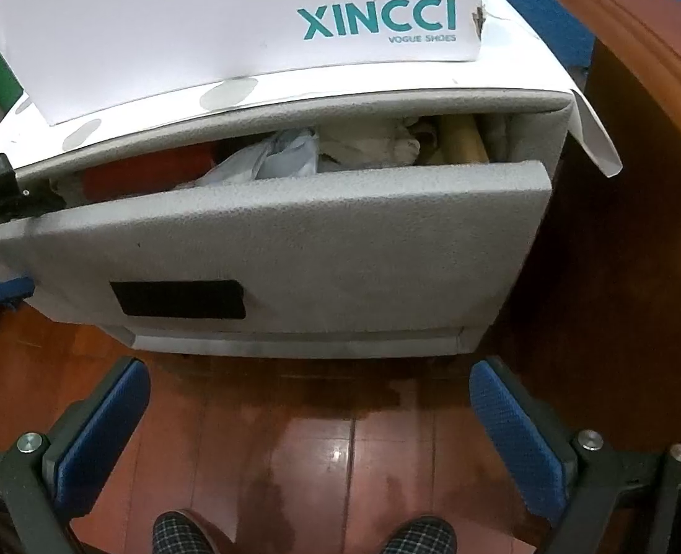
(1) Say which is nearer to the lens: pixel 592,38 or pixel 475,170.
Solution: Pixel 475,170 is in front.
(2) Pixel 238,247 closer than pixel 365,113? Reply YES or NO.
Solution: NO
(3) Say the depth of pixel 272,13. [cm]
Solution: 14.5 centimeters, roughly.
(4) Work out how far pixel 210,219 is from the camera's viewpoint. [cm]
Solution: 17.7 centimeters.
